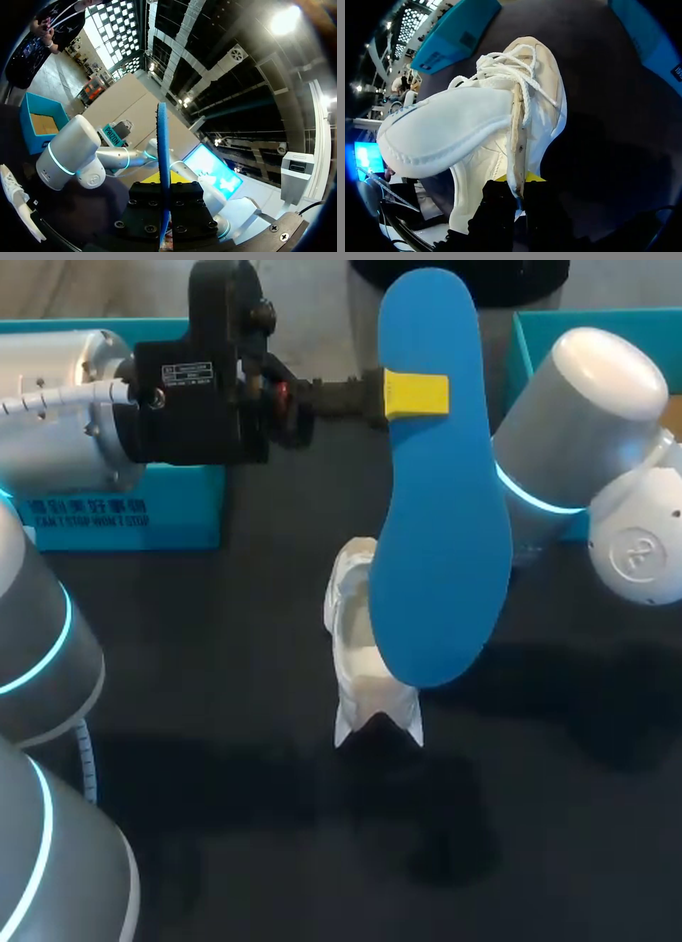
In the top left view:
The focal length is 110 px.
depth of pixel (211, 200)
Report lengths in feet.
0.9 ft

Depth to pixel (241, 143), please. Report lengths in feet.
21.4 ft

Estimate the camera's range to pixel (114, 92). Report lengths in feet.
7.5 ft

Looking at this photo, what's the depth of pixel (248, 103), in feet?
13.7 ft

